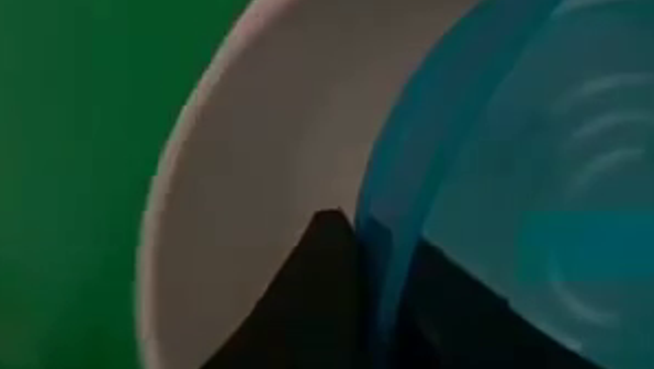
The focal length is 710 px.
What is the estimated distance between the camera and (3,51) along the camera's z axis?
0.286 m

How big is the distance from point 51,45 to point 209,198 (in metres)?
0.142

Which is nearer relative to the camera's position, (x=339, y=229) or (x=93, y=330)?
(x=339, y=229)

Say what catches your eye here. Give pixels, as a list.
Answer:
- cream bowl (284,95)

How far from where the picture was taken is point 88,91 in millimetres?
285

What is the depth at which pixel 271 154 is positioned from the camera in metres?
0.191

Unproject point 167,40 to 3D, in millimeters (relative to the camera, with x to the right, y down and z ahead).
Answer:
(-62, -56, 270)

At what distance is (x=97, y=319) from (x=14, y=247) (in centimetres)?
5.0

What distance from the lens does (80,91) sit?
28.5 centimetres

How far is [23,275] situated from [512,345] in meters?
0.302

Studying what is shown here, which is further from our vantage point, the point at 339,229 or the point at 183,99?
the point at 183,99

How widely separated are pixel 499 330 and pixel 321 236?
31mm

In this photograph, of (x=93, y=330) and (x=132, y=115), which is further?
(x=93, y=330)

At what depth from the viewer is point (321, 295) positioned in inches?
3.01

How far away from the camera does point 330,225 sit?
3.90 inches

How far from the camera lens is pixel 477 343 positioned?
67 mm

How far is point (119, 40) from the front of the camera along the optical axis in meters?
0.274

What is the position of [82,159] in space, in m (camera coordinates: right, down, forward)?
(-0.103, -0.011, 0.297)
